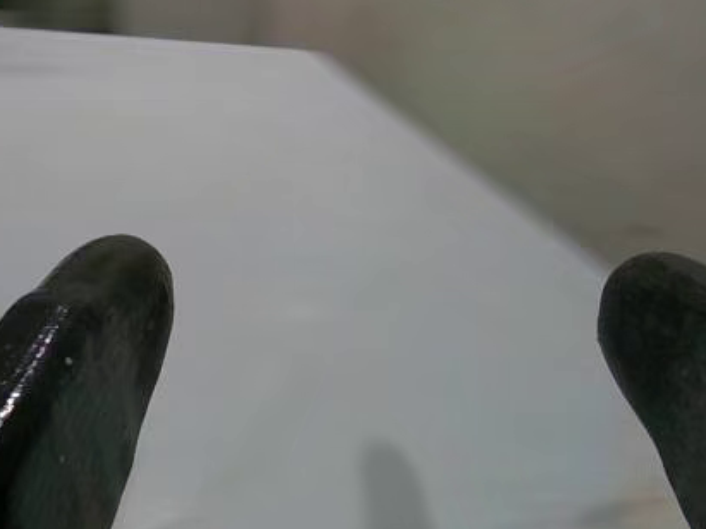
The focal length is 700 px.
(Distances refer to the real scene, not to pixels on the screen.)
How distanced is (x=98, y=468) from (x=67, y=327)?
1.7 centimetres

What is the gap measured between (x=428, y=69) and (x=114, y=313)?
792 mm

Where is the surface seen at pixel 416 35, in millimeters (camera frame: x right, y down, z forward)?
(78, -279, 834)

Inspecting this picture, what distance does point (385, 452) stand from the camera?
20.9 cm

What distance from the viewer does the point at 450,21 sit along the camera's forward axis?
2.623 feet

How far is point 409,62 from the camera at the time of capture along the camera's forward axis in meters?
0.848

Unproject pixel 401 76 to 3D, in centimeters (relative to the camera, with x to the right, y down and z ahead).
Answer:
(6.1, -23.6, 86.3)

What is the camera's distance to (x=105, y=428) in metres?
0.077

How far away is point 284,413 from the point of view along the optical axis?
0.216m

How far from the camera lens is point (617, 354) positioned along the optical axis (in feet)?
0.326

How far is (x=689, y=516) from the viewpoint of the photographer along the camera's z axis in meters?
0.082

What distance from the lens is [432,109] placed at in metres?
0.828

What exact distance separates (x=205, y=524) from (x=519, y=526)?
8.3 cm

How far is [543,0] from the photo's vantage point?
2.522ft

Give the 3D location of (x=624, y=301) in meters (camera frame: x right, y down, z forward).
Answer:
(0.037, 0.005, 0.097)
